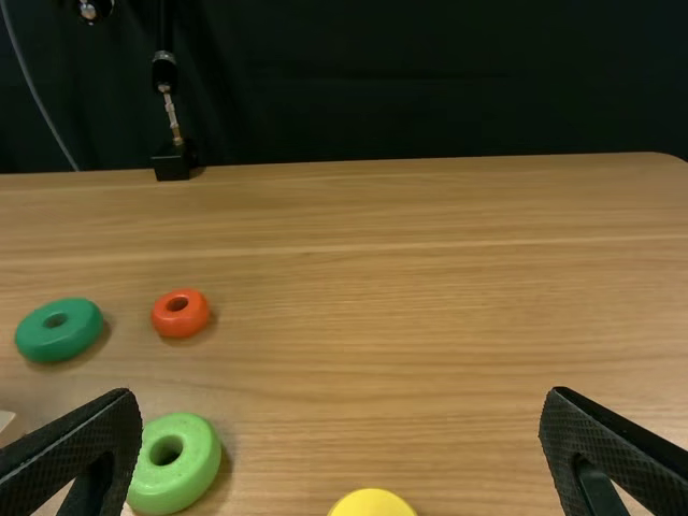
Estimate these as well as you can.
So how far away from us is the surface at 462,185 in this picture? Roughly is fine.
about 21 inches

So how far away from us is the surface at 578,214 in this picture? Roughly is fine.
about 18 inches

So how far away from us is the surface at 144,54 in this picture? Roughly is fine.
about 24 inches

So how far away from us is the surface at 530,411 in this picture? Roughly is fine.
about 10 inches

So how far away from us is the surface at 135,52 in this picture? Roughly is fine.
about 24 inches

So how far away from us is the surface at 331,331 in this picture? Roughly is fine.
about 13 inches

